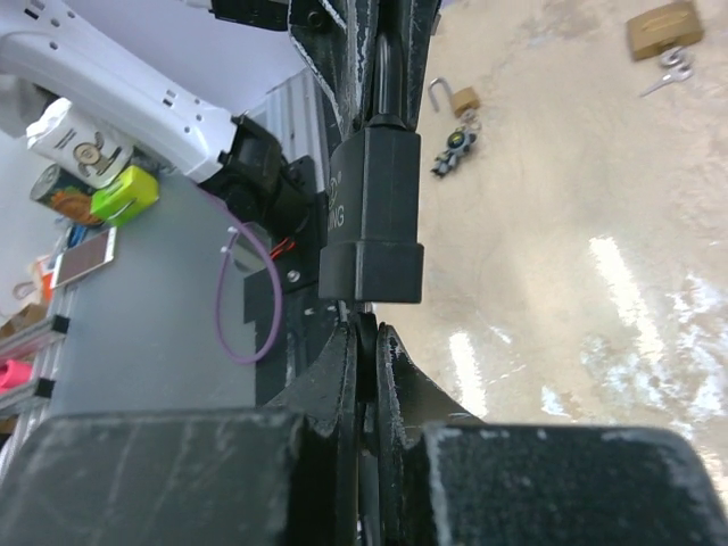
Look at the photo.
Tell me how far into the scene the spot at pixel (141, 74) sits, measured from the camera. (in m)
0.384 meters

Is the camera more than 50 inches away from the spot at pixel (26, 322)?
Yes

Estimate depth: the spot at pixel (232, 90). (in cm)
72.0 centimeters

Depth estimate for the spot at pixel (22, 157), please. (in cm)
225.1 centimeters

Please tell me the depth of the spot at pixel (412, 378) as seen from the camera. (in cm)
9.6 centimeters

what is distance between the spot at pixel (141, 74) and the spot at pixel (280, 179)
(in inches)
6.5 inches

